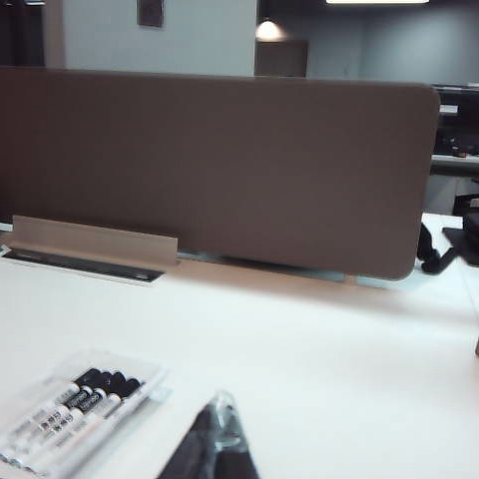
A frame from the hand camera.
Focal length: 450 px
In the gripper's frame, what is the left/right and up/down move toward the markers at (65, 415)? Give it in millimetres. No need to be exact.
left: 169 millimetres, down: 267 millimetres
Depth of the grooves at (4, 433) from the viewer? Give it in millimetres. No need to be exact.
382 millimetres
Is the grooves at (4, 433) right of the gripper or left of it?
left
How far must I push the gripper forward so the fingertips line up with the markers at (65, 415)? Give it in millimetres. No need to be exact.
199 millimetres
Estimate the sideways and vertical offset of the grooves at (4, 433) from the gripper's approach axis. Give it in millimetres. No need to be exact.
left: 209 millimetres, down: 258 millimetres
